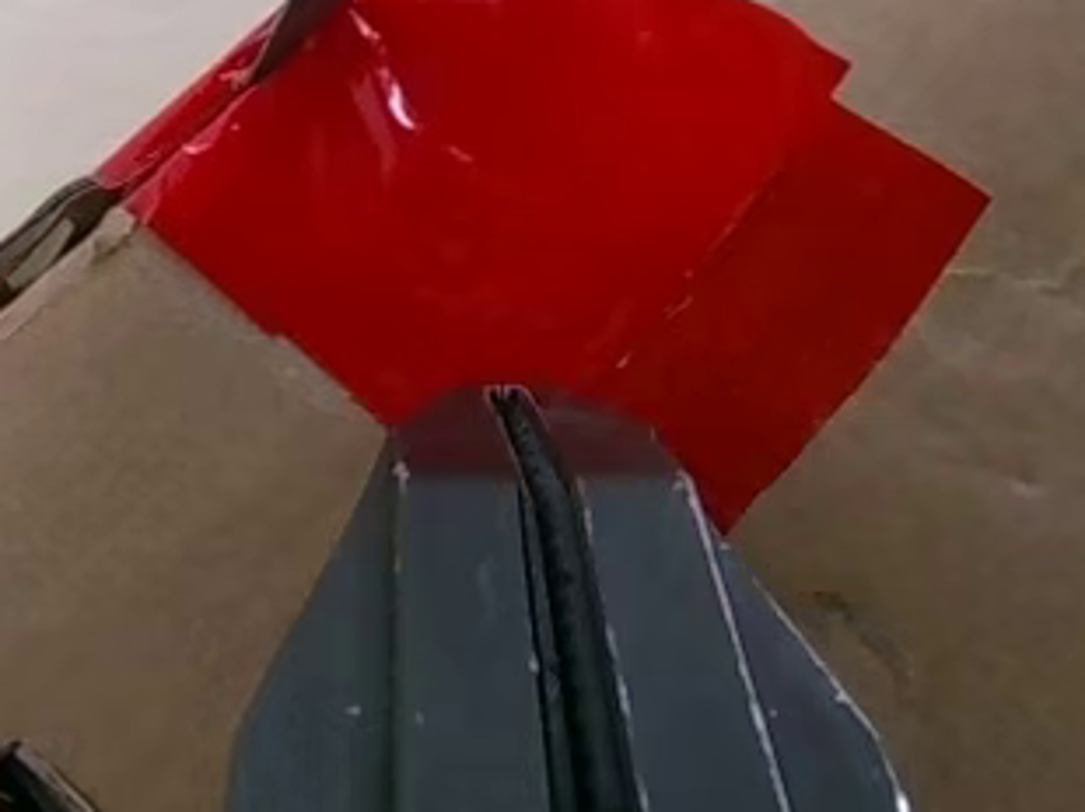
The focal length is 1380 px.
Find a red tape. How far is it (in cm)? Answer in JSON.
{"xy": [561, 166], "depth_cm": 11.6}
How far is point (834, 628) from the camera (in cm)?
9.7
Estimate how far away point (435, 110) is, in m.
0.120
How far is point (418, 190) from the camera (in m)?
0.116
